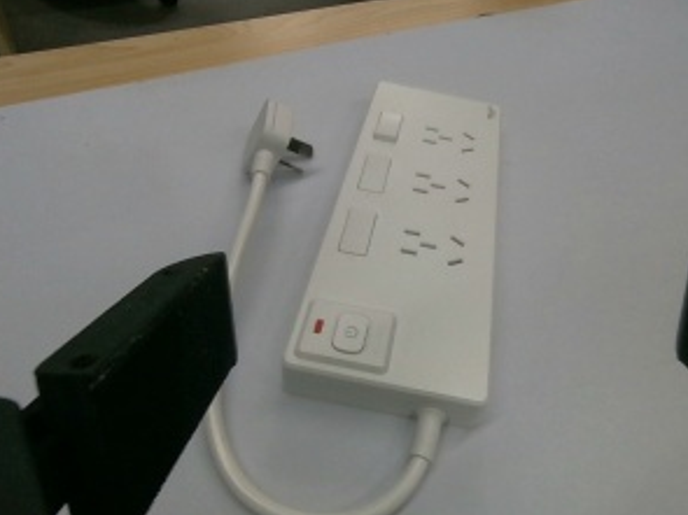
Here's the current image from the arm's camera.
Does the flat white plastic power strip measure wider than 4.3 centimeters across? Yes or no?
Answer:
yes
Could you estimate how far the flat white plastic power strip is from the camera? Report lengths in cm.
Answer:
about 25.1 centimeters
